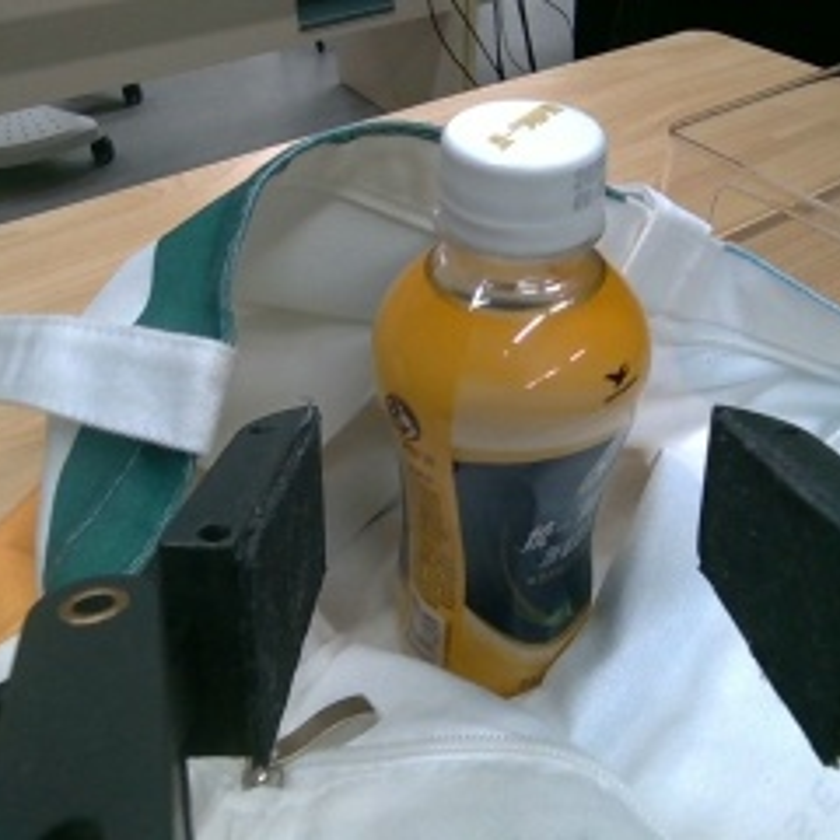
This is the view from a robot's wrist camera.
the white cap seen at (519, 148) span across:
3 cm.
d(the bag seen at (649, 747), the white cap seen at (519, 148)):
15 cm.
